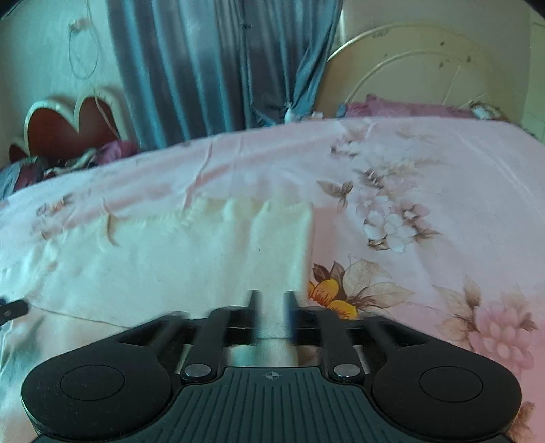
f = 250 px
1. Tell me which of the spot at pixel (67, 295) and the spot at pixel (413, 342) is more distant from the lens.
the spot at pixel (67, 295)
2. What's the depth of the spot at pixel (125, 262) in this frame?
0.250m
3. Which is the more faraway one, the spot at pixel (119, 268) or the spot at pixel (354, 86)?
the spot at pixel (354, 86)
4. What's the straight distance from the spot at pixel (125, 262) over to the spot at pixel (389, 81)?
1.647m
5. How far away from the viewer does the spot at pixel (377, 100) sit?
1.303m
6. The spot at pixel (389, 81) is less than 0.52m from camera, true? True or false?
false
